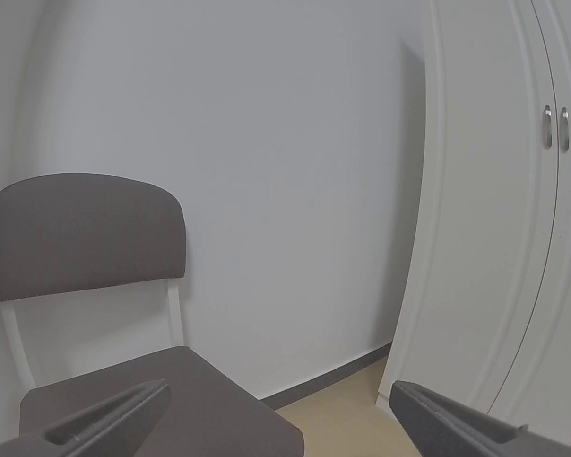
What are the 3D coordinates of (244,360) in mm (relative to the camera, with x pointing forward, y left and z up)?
(688, 129, -408)

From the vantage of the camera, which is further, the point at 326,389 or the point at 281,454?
the point at 326,389

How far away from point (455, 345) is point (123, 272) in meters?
0.888

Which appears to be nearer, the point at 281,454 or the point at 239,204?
the point at 281,454

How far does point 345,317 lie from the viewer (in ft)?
3.061

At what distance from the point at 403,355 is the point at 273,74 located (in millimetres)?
983

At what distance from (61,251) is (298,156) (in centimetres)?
61.5

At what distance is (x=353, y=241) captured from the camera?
895mm

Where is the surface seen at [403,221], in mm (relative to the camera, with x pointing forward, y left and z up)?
(1079, -545, 42)

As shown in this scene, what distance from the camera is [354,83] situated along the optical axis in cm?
80.4

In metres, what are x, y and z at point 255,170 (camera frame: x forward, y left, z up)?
(0.639, 0.079, 0.153)

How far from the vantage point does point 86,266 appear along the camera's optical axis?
0.346 meters

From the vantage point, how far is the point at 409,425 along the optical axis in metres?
0.061

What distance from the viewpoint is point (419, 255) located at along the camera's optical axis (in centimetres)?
73.2

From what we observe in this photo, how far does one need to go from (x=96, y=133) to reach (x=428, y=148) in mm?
891

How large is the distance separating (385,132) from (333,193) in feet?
1.271

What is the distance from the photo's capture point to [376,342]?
1112mm

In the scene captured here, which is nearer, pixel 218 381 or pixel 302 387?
pixel 218 381

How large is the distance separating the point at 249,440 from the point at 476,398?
2.308 ft

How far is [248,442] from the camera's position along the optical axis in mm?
259

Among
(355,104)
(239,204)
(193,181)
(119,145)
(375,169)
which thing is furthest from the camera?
(375,169)

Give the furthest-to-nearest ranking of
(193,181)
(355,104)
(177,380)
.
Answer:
1. (355,104)
2. (193,181)
3. (177,380)

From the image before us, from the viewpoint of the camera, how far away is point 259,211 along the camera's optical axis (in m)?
0.659
